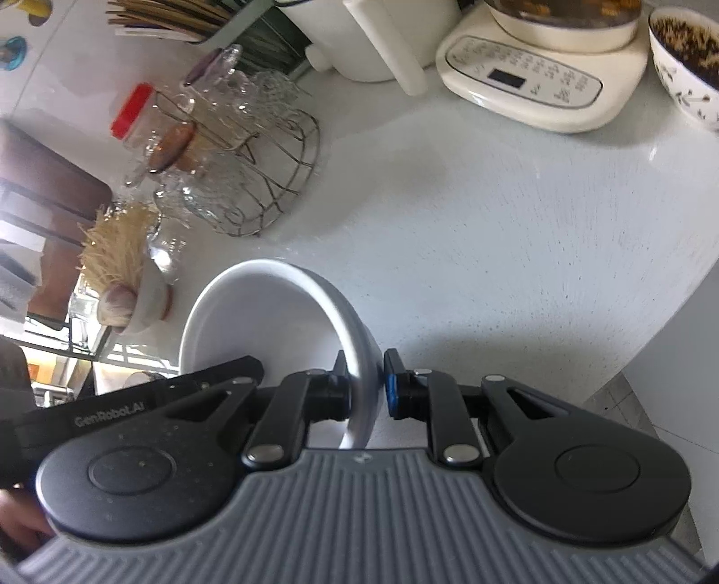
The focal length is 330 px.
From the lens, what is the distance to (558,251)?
19.8cm

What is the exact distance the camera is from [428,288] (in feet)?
0.783

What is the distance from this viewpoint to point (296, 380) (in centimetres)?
9.2

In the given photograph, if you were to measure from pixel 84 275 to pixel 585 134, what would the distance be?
2.011 ft

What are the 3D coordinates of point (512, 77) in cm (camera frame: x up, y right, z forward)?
(15.7, 11.6, 20.7)

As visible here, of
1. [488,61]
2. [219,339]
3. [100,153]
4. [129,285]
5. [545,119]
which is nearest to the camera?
[219,339]

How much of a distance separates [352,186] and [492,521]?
289 mm

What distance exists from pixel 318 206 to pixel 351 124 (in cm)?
9.8

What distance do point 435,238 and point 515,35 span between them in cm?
19.9

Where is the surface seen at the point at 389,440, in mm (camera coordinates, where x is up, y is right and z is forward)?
(-118, 18, 220)

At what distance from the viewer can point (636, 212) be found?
174mm

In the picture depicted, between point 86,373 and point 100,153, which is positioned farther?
point 86,373

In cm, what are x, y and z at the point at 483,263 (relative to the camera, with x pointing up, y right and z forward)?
(0.9, 8.3, 22.3)

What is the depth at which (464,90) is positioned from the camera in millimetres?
228

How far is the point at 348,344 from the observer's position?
113mm

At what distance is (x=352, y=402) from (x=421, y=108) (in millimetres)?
277

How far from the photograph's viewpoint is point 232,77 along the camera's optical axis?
0.257 metres

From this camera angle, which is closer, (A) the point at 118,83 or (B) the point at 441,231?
(B) the point at 441,231

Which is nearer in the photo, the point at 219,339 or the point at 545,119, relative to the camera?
the point at 219,339

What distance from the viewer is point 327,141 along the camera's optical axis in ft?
1.093

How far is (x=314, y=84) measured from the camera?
1.243 ft

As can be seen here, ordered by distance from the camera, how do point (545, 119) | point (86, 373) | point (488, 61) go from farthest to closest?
point (86, 373) > point (488, 61) > point (545, 119)

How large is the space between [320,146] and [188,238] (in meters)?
0.235
